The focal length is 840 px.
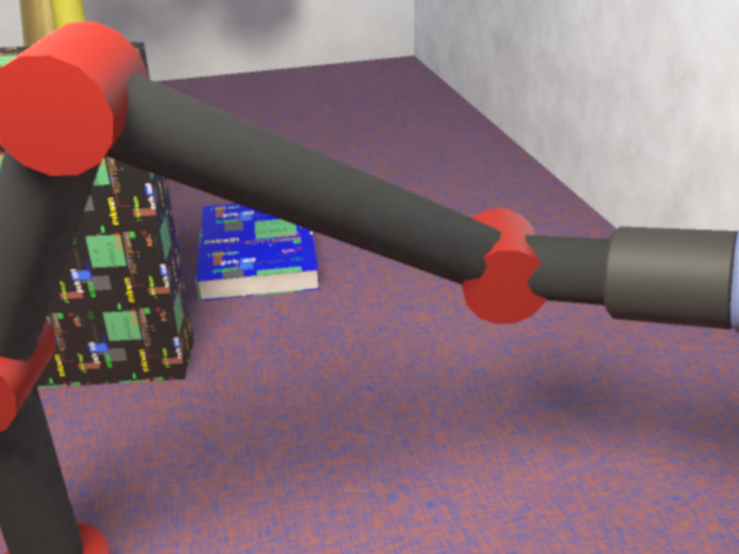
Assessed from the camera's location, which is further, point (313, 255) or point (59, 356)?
point (313, 255)

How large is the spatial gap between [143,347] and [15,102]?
1.303 feet

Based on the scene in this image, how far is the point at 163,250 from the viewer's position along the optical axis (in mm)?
676

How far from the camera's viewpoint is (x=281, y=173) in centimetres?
41.1

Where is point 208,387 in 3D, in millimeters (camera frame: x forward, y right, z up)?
(725, -138, -96)

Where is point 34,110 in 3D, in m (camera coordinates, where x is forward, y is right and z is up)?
(0.347, -0.138, 0.068)

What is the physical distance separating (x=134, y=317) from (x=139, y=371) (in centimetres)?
5.5

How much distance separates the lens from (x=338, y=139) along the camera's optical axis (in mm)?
1233

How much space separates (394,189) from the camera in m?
0.458

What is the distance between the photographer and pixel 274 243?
903 millimetres

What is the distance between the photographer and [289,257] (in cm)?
87.5

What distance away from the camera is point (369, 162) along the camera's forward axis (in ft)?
3.787

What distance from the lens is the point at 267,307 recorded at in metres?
0.835

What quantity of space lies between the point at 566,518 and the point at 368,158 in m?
0.688

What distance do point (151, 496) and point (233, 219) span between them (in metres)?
0.410
